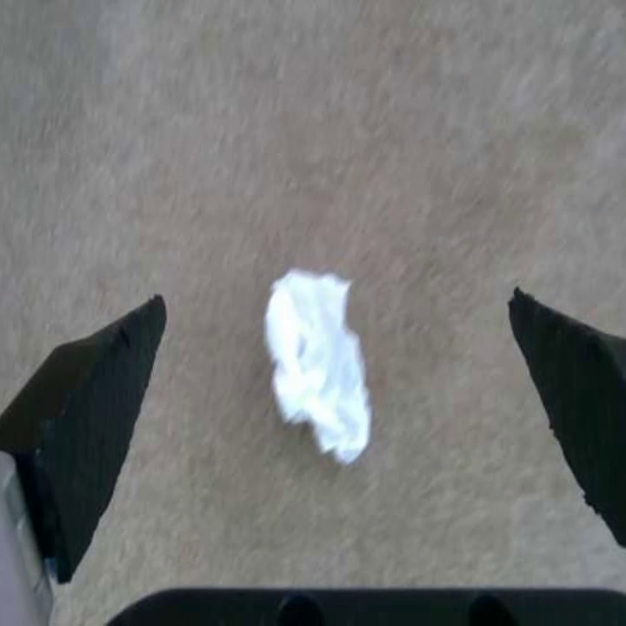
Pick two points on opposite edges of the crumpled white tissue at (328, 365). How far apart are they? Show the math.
True size ≈ 4.1 cm
Edges: (273, 374), (363, 360)
Apparent size = sqrt((363 - 273)^2 + (374 - 360)^2) = 91 px
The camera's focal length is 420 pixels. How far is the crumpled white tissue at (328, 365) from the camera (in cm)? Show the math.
Distance from the camera = focal length * true size / apparent size = 420 * 4.1 / 91 = 18.9 cm
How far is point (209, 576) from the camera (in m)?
0.197
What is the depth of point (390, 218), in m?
0.218
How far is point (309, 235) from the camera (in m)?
0.219
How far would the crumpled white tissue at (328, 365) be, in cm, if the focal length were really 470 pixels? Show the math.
Distance from the camera = focal length * true size / apparent size = 470 * 4.1 / 91 = 21.2 cm
